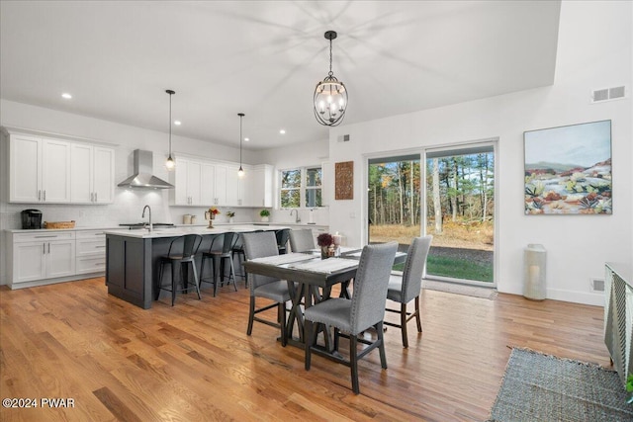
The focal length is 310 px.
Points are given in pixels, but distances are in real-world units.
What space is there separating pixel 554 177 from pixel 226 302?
4.73 m

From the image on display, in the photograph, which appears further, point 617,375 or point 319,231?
point 319,231

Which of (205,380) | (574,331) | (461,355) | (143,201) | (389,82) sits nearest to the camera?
(205,380)

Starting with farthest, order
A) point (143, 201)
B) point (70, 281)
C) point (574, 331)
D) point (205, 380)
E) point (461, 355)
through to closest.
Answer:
1. point (143, 201)
2. point (70, 281)
3. point (574, 331)
4. point (461, 355)
5. point (205, 380)

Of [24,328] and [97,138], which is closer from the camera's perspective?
[24,328]

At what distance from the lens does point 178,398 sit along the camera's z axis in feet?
6.68

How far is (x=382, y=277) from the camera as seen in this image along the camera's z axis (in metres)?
2.31

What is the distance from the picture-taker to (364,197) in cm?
605

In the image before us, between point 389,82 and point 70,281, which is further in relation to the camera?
point 70,281

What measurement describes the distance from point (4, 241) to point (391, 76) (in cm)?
640

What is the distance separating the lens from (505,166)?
4598mm

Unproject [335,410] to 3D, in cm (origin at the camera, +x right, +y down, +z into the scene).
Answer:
(12, 122, 191)

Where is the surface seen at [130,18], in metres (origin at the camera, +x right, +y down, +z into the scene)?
(-1.67, -1.73, 2.80)

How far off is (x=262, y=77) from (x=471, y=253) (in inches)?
166

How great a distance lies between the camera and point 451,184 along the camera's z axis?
531 centimetres

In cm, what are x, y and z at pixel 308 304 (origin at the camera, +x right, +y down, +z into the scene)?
(-7, 79, 263)

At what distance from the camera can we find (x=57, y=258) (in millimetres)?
5105

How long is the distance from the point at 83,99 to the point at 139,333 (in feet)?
12.8

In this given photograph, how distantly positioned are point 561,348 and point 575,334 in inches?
19.5

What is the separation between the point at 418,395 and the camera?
207 centimetres

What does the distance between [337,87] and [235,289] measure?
336 centimetres

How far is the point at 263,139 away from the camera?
754cm

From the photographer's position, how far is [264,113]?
5508mm
